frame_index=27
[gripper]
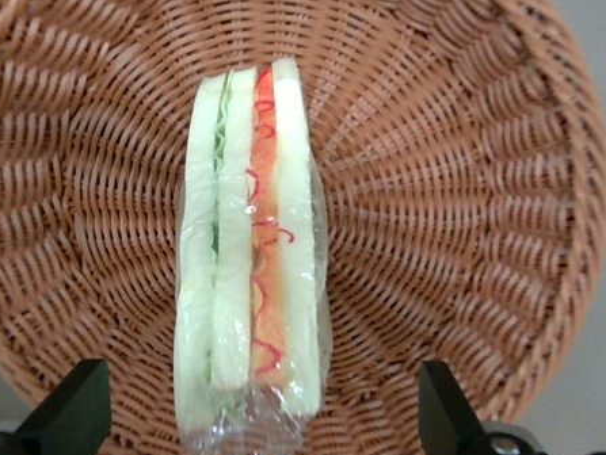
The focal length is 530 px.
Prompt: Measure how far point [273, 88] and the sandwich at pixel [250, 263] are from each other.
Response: 7.4 centimeters.

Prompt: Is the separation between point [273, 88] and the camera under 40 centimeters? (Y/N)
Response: Y.

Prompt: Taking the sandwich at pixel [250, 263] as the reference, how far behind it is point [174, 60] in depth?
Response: 7.6 centimeters.

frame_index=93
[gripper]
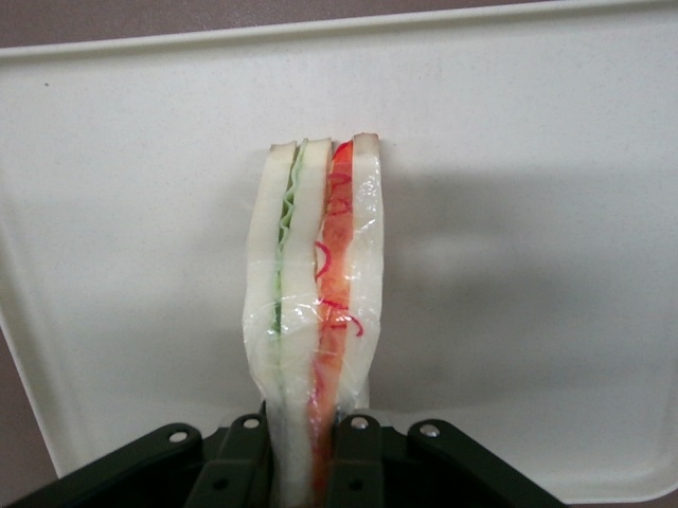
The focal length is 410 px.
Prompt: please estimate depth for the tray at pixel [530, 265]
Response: 20.7 centimeters.

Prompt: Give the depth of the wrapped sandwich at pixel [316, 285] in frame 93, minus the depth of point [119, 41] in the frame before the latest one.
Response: -11.1 centimeters.

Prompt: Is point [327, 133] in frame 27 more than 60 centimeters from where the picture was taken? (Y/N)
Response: N.

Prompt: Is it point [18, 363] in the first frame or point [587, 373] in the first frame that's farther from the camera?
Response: Point [587, 373] in the first frame.

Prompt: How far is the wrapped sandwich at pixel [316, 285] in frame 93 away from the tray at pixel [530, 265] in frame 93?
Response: 12.4 centimeters.

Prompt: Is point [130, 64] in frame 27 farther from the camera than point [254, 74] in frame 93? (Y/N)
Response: Y.

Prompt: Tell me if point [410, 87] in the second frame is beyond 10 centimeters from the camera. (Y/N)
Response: Y.

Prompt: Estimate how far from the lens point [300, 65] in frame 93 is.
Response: 18.0 centimeters.

